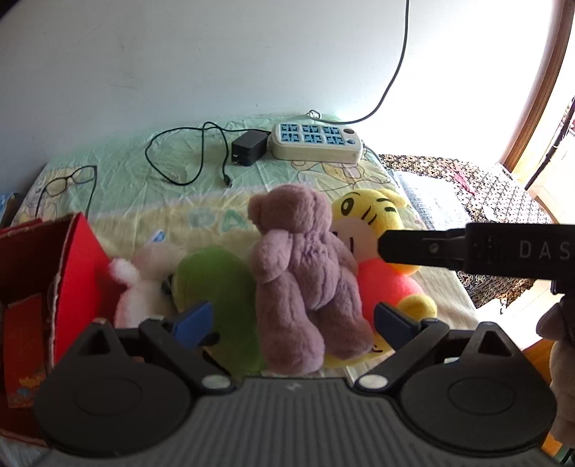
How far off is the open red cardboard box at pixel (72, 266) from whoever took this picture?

0.151 metres

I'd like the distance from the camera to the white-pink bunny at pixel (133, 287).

0.197 metres

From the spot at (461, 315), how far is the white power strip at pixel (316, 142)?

0.368 metres

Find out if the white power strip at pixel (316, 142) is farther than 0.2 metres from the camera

Yes

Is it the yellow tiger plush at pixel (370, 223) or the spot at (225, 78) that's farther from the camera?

The spot at (225, 78)

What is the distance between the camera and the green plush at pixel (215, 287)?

0.194 metres

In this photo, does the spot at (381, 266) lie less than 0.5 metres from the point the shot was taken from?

Yes

